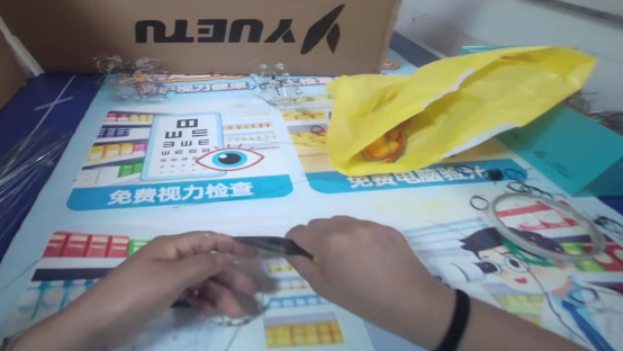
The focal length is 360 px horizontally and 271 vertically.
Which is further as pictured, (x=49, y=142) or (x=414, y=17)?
(x=414, y=17)

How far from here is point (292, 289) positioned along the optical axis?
34.8 cm

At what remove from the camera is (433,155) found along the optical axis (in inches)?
16.82

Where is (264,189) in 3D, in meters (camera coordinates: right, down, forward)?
(-0.054, 0.020, 0.422)

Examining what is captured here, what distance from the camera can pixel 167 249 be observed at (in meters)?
0.272

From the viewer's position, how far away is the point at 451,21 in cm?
80.1

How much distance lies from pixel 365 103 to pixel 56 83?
0.565 metres

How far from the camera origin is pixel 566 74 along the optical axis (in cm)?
40.2

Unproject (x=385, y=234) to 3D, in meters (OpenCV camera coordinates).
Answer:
(0.052, 0.054, 0.315)

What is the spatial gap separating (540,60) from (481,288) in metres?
0.304

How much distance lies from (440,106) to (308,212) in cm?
24.2

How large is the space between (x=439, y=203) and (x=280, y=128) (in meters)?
0.219

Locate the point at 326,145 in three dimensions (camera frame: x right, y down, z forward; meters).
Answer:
(0.018, -0.053, 0.485)

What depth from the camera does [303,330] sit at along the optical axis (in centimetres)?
32.6

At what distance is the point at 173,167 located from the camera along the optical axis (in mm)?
431

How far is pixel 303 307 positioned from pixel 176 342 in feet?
0.333

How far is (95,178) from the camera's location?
1.324ft

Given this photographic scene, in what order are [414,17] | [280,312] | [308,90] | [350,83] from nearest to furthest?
[280,312] < [350,83] < [308,90] < [414,17]

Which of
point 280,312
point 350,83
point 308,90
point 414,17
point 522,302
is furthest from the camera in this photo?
point 414,17

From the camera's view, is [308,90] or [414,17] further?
[414,17]

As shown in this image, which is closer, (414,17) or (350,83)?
(350,83)

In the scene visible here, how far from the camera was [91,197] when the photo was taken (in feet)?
1.261

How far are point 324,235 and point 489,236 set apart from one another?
193mm
